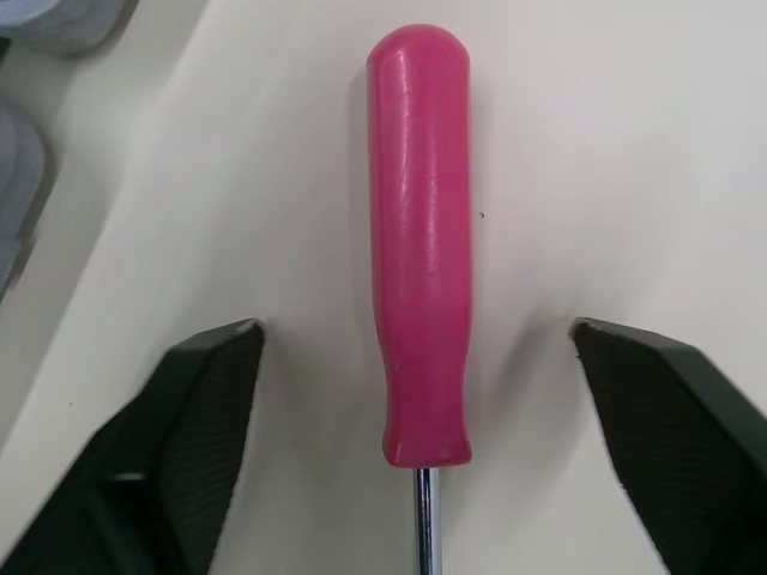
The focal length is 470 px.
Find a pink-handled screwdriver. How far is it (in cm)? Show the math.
Location: (417, 241)
Edges: (374, 300), (472, 298)
Size in pixels = √((472 - 374)² + (300 - 298)²) = 98 px
Actual size ≈ 1.9 cm
Distance = focal length · actual size / size in pixels = 470 · 1.9 / 98 = 9.1 cm
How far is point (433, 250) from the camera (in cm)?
8.8
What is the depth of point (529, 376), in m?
0.104
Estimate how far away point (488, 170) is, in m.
0.103
